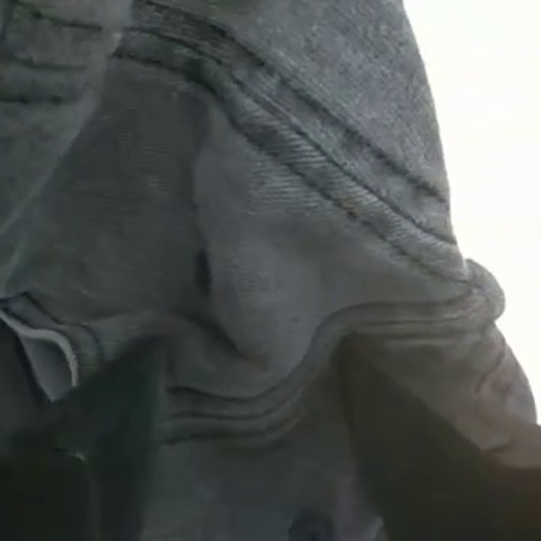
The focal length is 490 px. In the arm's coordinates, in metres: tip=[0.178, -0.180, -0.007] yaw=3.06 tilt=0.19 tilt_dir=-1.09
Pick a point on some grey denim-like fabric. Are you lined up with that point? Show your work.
Grey denim-like fabric: at (232, 256)
Spot straight below the gripper: (259, 357)
Gap right in the image ~ -0.006 m
Gap up in the image ~ 0.024 m
Image right, in the arm's axes = (cos(yaw), sin(yaw)) = (cos(3.06), sin(3.06)) = (-0.997, 0.082)
Image up, in the arm's axes = (-sin(yaw), cos(yaw)) = (-0.082, -0.997)
Move = gap right * image right + gap up * image up = -0.006 * (-0.997, 0.082) + 0.024 * (-0.082, -0.997) = (0.004, -0.024) m
Target = tip + move = (0.178, -0.180) + (0.004, -0.024) = (0.182, -0.204) m
Length of the move = sqrt(0.004**2 + (-0.024)**2) = 0.024 m
Lined up (within 0.02 m)? 0.024 >= 0.02, so no
